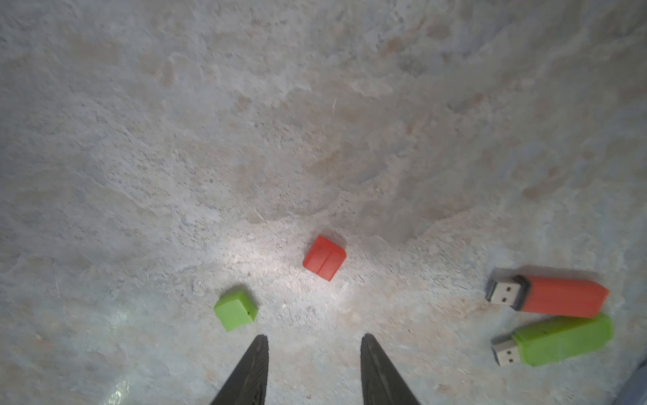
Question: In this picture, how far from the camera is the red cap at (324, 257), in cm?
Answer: about 11 cm

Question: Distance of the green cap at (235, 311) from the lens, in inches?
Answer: about 5 in

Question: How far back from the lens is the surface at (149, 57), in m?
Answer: about 0.10 m

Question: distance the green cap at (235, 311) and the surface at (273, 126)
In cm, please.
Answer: about 9 cm

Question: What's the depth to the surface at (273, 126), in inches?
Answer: about 4 in

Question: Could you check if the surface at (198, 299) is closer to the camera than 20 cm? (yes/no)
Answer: yes

